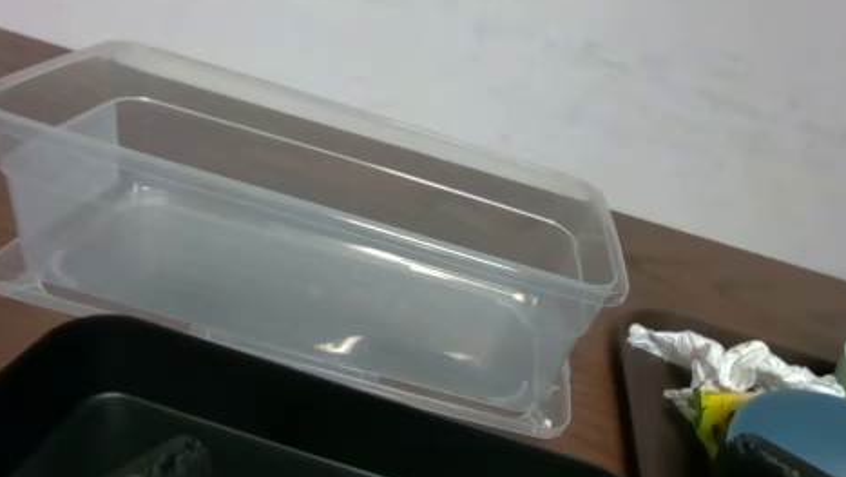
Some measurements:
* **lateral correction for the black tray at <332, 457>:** left
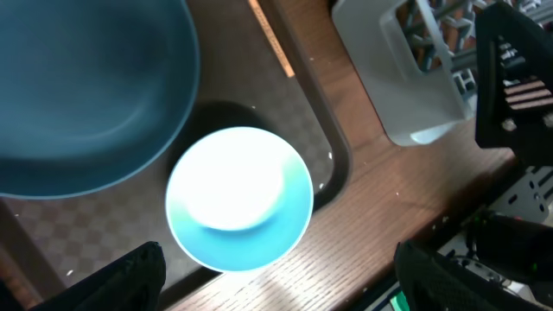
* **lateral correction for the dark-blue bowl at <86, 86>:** left
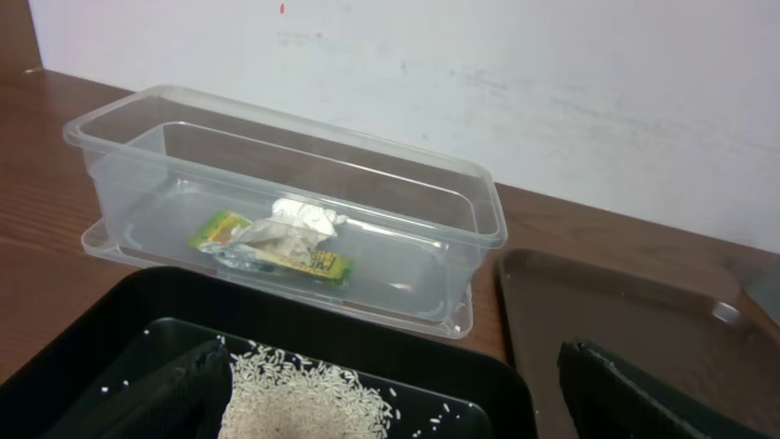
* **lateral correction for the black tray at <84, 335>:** left
